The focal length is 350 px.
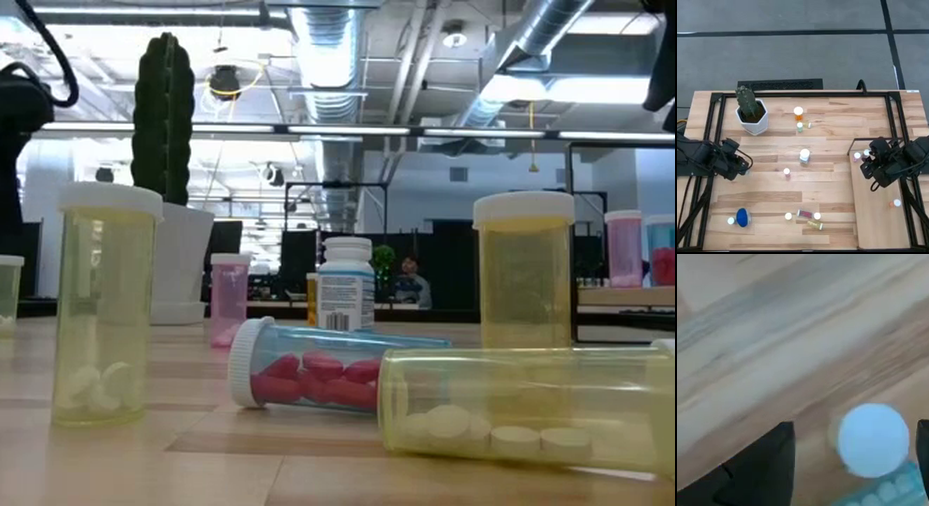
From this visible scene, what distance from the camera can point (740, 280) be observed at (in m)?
0.19

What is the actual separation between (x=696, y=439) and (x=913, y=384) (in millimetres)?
119

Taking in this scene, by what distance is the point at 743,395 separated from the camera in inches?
7.25

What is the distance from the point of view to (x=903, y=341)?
0.19 m

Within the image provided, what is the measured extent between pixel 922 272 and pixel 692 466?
0.540 ft

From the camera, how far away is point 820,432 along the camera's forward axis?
0.18 metres

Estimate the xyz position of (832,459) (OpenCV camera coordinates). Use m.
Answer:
(0.015, 0.042, 0.183)

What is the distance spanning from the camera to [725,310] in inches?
7.42

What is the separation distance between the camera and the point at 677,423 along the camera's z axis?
0.18 meters

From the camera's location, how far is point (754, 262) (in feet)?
0.63

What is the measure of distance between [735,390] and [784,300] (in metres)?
0.06

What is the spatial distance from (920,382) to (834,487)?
0.244 feet

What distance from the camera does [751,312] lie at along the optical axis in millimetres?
189

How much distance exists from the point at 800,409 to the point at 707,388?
0.05 m

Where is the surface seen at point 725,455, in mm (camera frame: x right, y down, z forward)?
(-39, 39, 180)

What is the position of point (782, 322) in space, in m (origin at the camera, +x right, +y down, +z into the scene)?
(-0.011, -0.031, 0.189)

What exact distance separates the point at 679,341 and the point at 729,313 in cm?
2.9

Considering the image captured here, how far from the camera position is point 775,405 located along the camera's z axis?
0.18m
